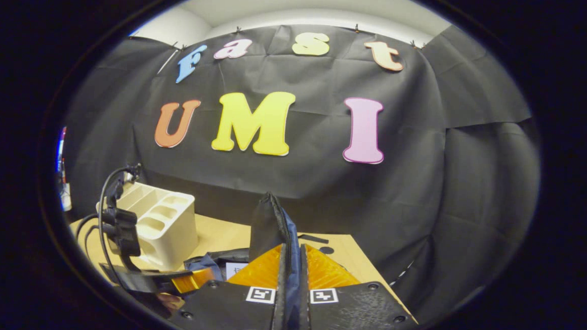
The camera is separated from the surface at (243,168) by 649 millimeters.
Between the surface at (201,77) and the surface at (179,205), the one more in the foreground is the surface at (179,205).
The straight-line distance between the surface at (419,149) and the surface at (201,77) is 1149 millimeters.
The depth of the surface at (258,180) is 640 millimeters.
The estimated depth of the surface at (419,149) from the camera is 551 millimeters.
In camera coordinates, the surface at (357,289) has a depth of 54 millimeters.
